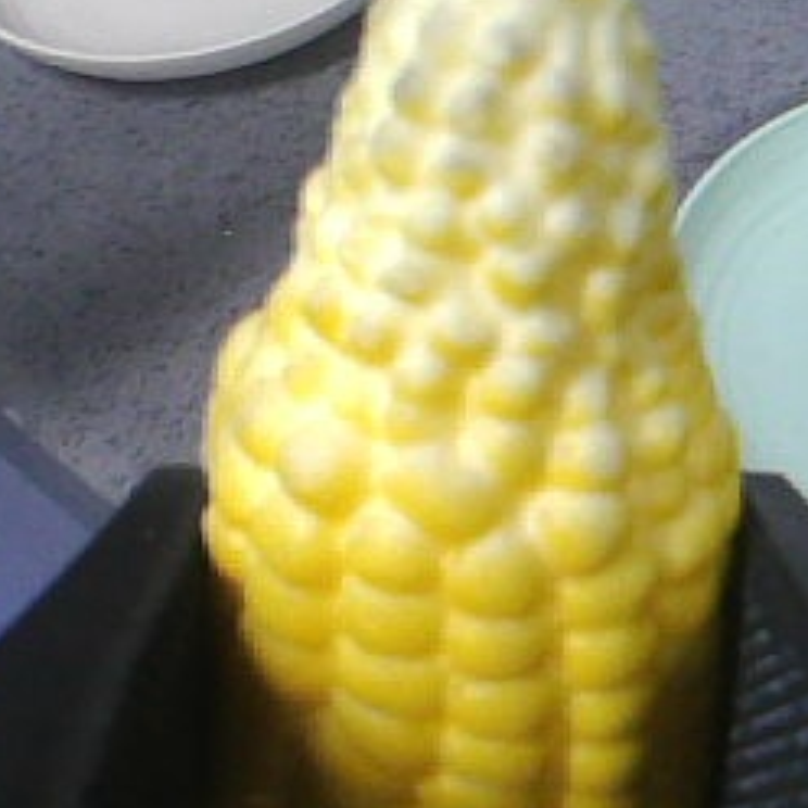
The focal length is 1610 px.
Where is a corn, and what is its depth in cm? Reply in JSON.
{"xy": [470, 447], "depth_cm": 9.8}
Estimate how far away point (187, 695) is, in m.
0.10
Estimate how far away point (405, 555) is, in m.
0.10
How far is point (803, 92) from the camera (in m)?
0.57
